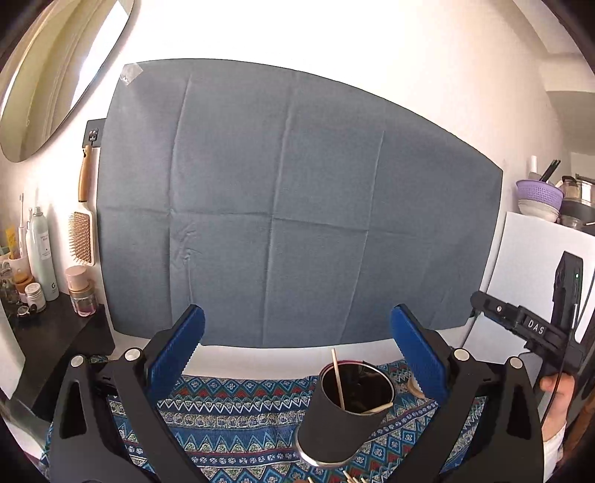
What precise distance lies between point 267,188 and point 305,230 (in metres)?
0.11

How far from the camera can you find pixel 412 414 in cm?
32.3

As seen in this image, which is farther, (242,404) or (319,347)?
(319,347)

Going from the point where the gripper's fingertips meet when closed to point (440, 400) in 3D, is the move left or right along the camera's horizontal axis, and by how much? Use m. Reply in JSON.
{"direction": "right", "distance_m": 0.051}

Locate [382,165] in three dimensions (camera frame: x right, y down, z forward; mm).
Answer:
(187, -168, 455)

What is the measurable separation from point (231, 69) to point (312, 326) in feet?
1.93

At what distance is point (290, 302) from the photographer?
485 mm

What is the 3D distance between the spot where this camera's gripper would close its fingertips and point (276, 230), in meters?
0.31

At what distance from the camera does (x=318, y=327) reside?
52.2 centimetres

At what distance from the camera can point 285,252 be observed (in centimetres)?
45.2

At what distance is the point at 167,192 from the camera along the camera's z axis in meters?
0.37

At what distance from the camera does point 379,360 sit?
2.002ft

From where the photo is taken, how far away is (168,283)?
0.42 metres

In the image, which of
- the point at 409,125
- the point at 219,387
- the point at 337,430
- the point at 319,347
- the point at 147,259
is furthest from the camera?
the point at 319,347

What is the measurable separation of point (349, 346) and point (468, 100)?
0.84 metres

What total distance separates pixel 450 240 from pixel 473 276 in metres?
0.24

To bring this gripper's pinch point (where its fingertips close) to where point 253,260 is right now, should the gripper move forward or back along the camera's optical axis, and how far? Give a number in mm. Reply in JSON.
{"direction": "forward", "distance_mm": 311}

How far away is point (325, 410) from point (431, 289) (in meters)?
0.53

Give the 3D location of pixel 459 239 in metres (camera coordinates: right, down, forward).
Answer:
(0.499, -0.009, 0.570)

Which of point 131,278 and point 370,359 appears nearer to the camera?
point 131,278

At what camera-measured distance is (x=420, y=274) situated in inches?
21.85

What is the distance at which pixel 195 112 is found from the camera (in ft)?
1.14

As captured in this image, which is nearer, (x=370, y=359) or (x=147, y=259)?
(x=147, y=259)

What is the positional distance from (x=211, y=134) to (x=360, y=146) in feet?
0.97

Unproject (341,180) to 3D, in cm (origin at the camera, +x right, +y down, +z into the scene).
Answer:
(9.1, -12.5, 44.3)

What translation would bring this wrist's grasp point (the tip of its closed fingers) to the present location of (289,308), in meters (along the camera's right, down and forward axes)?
(-0.016, 0.111, 0.358)

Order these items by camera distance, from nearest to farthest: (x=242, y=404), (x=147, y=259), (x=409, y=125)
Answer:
1. (x=242, y=404)
2. (x=147, y=259)
3. (x=409, y=125)
